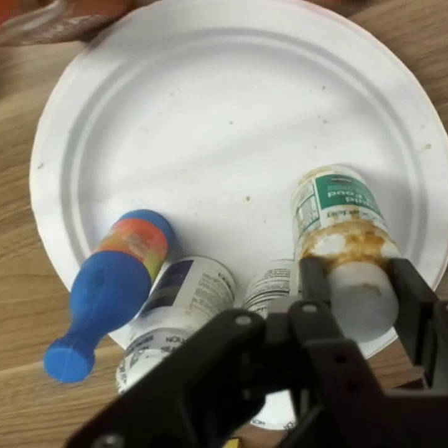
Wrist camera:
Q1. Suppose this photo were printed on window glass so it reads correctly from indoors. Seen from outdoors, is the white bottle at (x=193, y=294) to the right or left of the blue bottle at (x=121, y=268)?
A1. left

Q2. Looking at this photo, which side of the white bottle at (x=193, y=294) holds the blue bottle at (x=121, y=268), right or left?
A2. left

